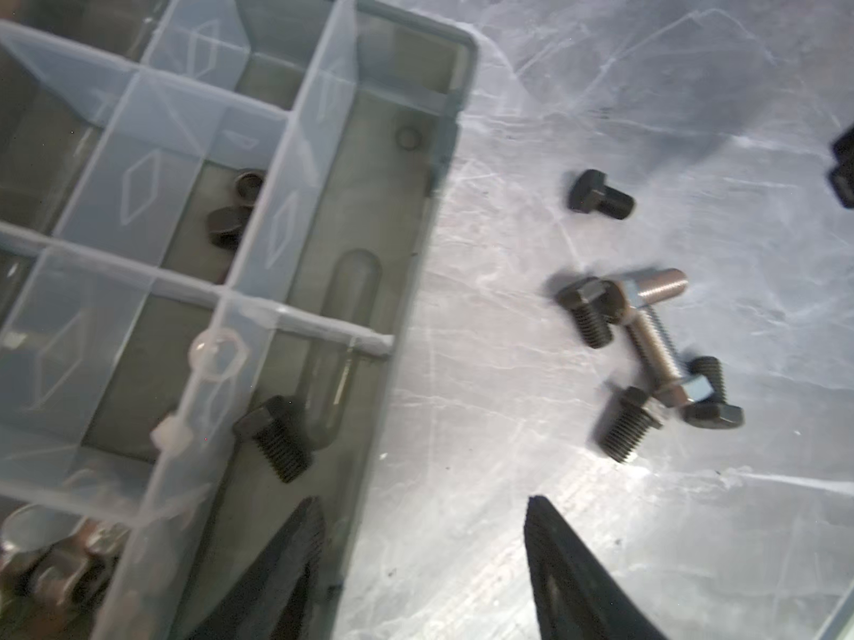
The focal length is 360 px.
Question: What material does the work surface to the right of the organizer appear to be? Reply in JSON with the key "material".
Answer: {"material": "metal"}

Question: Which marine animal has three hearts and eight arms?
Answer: An octopus

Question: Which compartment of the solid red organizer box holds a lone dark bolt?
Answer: The box isn't red; it's clear, colourless plastic.

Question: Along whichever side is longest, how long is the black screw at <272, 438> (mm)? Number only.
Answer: 36

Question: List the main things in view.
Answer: Divided box, bolts, gripper fingers, scratched tabletop

